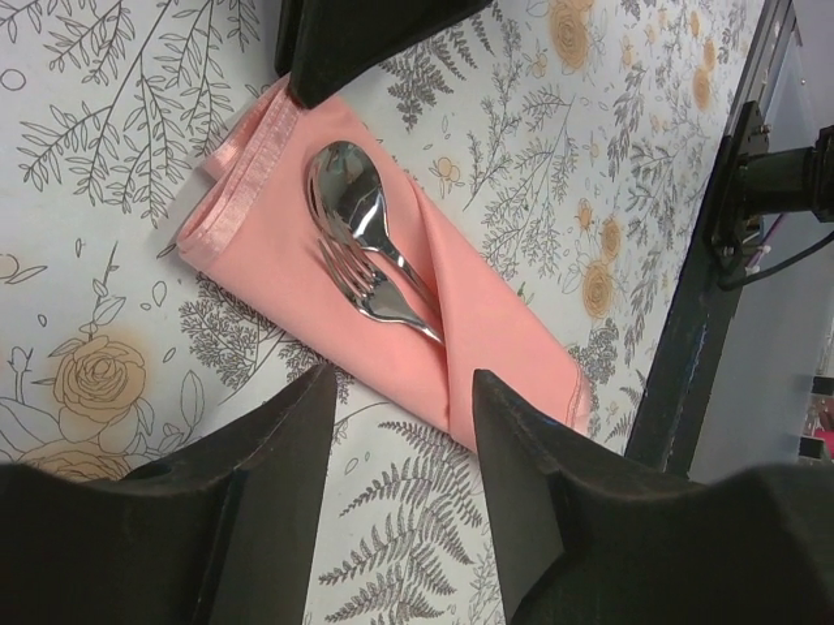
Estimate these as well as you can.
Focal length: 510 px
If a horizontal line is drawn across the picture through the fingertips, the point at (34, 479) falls below it.
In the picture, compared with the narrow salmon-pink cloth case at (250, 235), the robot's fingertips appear lower.
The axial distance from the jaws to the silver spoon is 0.093 meters.
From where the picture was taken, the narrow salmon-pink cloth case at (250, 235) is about 0.180 meters away.
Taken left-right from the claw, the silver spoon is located 0.024 meters to the left.
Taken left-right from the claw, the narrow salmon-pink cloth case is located 0.054 meters to the left.
